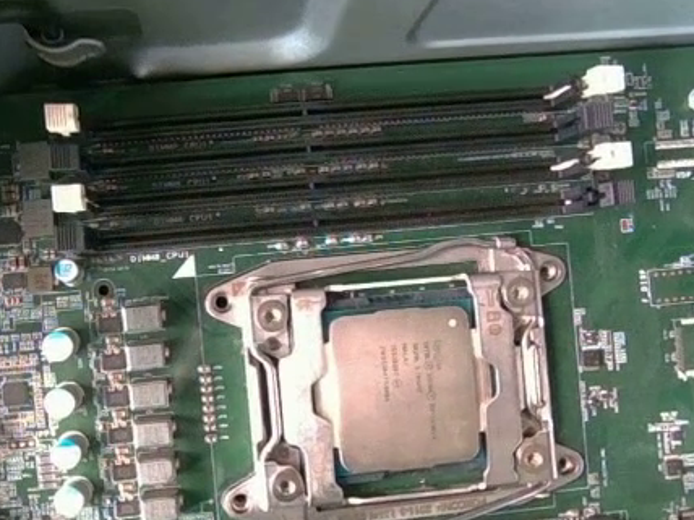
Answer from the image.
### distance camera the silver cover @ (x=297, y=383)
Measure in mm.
Roughly 173 mm.

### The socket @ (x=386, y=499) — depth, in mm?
Roughly 176 mm.

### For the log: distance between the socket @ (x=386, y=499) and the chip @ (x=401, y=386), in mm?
Roughly 32 mm.

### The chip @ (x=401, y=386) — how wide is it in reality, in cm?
Roughly 3.8 cm.

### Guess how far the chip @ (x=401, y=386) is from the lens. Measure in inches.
Roughly 6.8 in.

